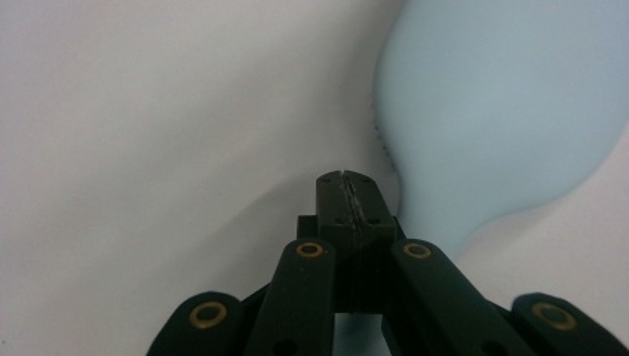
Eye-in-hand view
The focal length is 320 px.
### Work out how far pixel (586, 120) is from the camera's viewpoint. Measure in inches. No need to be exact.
4

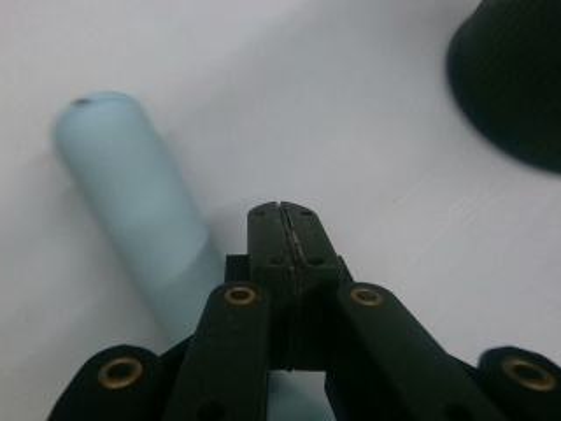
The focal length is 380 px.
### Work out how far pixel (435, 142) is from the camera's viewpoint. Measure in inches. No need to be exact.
6

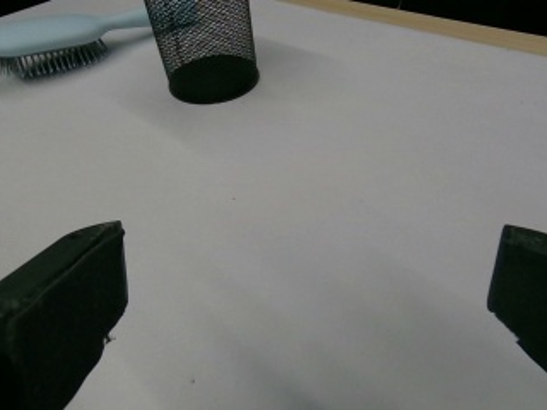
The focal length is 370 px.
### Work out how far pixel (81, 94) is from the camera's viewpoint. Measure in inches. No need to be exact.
14

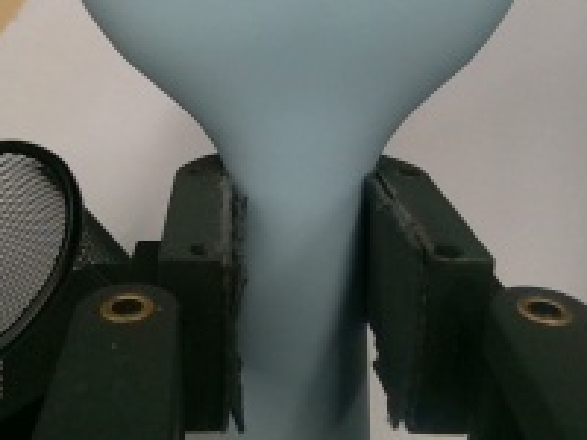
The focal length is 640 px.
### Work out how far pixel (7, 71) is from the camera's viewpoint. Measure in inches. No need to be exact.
16

